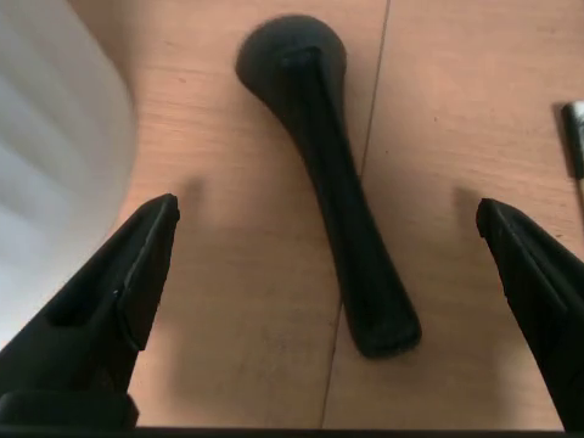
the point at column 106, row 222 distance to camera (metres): 0.16
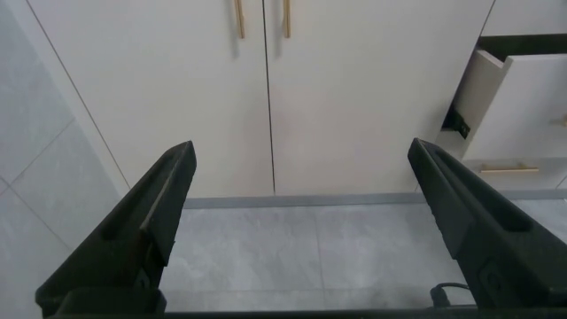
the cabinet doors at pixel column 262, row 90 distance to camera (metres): 0.62
